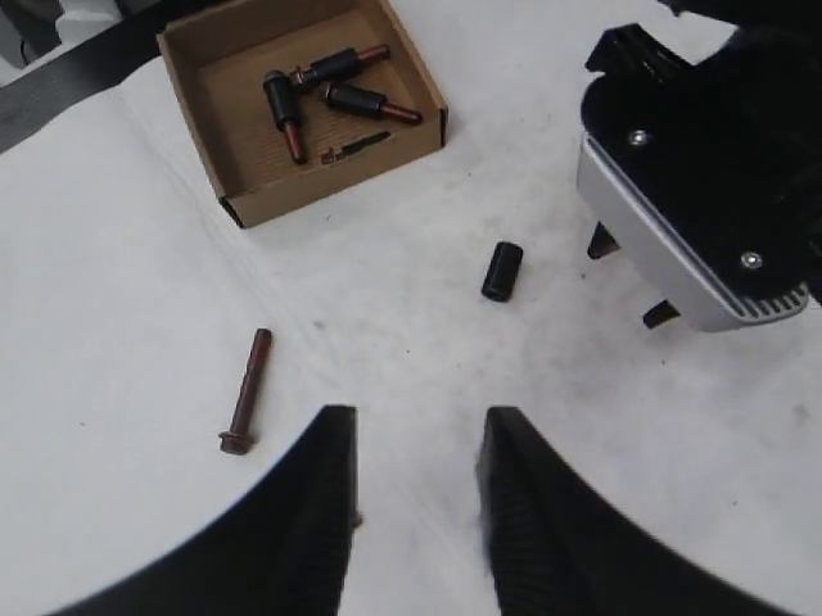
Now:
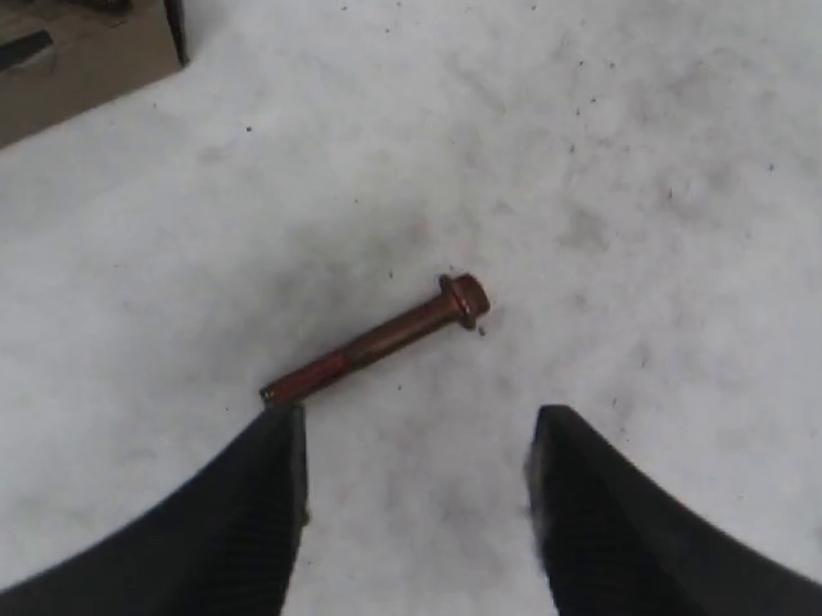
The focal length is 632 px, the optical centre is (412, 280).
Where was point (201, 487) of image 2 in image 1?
on the gripper
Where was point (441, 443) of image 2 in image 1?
[555, 325]
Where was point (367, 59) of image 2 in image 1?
[531, 143]
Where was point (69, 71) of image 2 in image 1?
[398, 145]
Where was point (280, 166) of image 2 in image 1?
[483, 190]
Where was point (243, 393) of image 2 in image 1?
[456, 290]
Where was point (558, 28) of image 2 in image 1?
hidden
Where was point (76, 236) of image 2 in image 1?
[390, 217]
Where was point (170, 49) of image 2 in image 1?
[438, 139]
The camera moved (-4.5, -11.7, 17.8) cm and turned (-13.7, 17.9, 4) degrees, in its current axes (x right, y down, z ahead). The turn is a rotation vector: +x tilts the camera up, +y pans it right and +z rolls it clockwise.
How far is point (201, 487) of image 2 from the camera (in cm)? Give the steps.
Match in image 1: it moves with the camera, so can't triangulate
Depth ≈ 8.4 cm
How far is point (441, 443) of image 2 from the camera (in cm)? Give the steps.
Match in image 1: (555, 325)
Lens distortion: small
Without the rotation = (555, 325) rotated by (13.7, -17.9, -4) degrees = (352, 169)
Shift in y = 169 − 443 = -274 px
Pixels from centre = 169 − 280 = -111 px
Depth = (focal length × move down − pixels from centre × move ahead) / shift = (632 × (-11.7) − (-111) × 17.8) / (-274) = (-7394.4 − (-1975.8)) / (-274) = -5418.6 / (-274) = 19.8 cm
